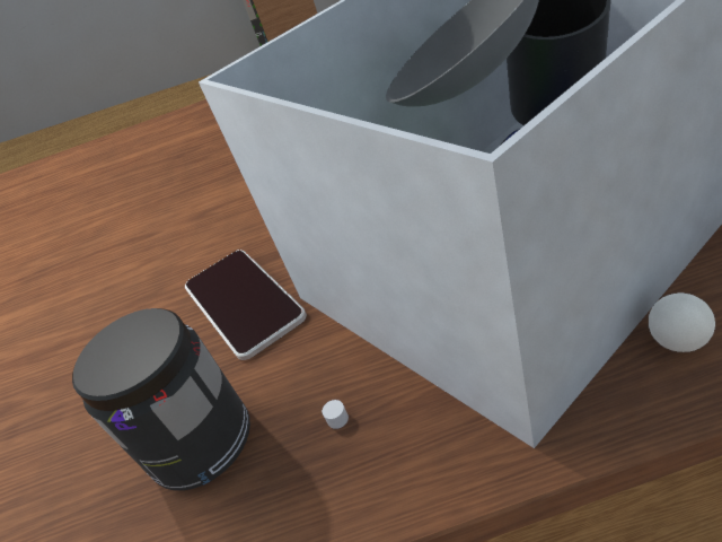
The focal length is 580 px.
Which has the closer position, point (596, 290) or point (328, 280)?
point (596, 290)

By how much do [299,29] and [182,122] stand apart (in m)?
0.581

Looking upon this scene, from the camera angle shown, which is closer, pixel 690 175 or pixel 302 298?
pixel 690 175

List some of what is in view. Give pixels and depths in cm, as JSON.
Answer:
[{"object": "ball", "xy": [681, 322], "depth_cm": 37.9}, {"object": "jar", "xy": [163, 399], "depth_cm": 36.9}, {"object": "cap", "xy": [335, 413], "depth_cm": 42.7}, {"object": "bowl", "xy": [456, 46], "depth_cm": 50.3}]

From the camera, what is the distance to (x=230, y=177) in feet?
2.548

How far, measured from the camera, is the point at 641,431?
369mm

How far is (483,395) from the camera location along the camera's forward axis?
388 millimetres

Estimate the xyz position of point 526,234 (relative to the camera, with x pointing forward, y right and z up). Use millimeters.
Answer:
(279, 79, 18)

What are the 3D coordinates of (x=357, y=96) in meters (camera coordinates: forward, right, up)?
(0.510, -0.003, 0.152)

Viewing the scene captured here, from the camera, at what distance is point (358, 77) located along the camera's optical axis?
1.651 feet

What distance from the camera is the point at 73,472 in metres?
0.471

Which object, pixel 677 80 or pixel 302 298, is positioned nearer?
pixel 677 80

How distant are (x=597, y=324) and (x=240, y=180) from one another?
0.519 m

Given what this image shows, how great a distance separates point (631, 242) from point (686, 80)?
9.8 cm

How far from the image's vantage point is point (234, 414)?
42.6cm

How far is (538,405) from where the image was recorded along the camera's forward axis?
0.361m

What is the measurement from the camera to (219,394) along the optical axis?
41.0 centimetres

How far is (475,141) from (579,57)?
18.8cm
